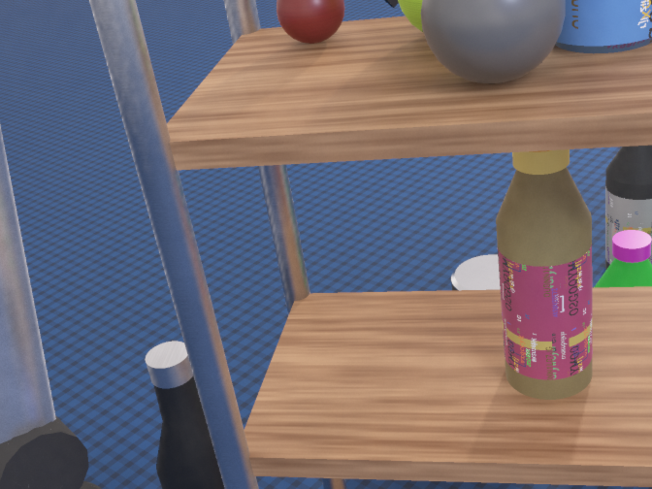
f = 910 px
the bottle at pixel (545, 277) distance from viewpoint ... 49.8 centimetres.
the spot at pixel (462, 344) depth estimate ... 59.9 centimetres.
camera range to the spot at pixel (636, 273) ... 73.3 centimetres.
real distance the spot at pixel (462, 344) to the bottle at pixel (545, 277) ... 11.6 centimetres.
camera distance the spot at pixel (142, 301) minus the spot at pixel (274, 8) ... -110.7 centimetres.
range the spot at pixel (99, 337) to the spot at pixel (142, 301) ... 7.8 centimetres.
